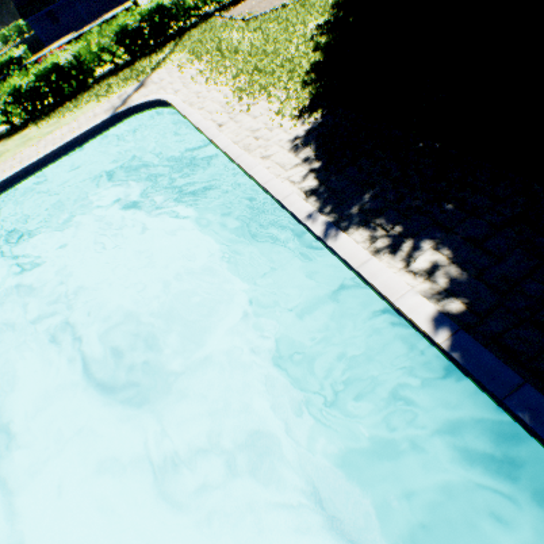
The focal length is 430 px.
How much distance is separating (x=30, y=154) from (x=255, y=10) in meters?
11.8

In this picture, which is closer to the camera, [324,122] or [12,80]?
[324,122]

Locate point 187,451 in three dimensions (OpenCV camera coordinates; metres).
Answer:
(-1.50, 3.19, 7.98)

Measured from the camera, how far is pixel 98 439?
9.16m

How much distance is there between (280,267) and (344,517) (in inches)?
226

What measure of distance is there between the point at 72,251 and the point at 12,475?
9155mm

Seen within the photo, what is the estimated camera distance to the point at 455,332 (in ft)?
15.6

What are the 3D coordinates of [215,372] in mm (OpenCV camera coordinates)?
(-1136, 2040, 9024)

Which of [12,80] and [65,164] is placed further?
[12,80]

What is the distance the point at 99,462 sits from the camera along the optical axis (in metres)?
8.70

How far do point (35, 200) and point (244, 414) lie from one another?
45.1 ft

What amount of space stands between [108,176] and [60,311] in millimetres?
6527

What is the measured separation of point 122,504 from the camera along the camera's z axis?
7.80 m

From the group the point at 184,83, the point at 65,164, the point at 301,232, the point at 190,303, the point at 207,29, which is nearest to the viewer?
the point at 301,232

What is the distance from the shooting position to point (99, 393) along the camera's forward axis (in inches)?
400

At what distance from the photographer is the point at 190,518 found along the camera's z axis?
23.1 ft

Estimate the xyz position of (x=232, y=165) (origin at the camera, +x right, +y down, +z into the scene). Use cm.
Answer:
(-102, -277, 1111)

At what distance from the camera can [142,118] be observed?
16.7 m

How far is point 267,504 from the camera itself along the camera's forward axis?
667cm

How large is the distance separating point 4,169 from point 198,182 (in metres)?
7.85

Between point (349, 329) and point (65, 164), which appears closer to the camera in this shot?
point (349, 329)

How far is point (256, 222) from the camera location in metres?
12.5

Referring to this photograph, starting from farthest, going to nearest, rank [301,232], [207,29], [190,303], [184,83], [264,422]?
1. [207,29]
2. [184,83]
3. [190,303]
4. [301,232]
5. [264,422]
